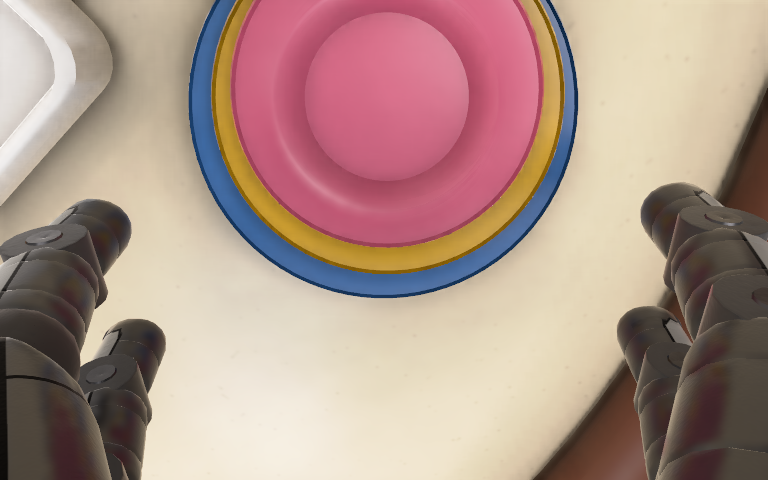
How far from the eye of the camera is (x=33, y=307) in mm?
80

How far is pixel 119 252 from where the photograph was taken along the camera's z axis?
0.122 metres

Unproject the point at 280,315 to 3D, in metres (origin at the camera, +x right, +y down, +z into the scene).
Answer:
(-0.043, 0.032, 0.205)

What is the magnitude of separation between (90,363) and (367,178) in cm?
9.5

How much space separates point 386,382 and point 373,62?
0.452 feet

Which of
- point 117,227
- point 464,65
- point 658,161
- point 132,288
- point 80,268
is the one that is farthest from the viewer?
point 132,288

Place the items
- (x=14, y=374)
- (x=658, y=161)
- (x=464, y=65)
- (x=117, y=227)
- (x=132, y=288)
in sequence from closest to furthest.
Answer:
1. (x=14, y=374)
2. (x=117, y=227)
3. (x=464, y=65)
4. (x=658, y=161)
5. (x=132, y=288)

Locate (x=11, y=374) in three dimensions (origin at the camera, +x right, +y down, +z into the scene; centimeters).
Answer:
(-4.7, 1.7, 6.2)

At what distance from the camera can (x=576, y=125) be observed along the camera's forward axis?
0.155 meters

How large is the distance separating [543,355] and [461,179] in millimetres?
100

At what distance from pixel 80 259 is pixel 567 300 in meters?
0.171

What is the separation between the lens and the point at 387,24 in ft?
0.471

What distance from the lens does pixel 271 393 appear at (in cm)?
22.3

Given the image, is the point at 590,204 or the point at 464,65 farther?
the point at 590,204

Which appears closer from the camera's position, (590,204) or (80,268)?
(80,268)

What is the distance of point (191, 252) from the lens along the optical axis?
0.193 metres

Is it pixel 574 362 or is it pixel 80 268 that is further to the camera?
pixel 574 362

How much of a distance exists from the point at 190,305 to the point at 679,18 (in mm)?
205

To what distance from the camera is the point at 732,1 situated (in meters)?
0.154

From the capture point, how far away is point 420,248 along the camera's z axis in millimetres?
171

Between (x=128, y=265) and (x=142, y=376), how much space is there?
83mm

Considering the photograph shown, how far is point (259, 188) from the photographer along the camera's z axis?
16.1 cm

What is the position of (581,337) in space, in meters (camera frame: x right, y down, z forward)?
(0.084, 0.041, 0.209)
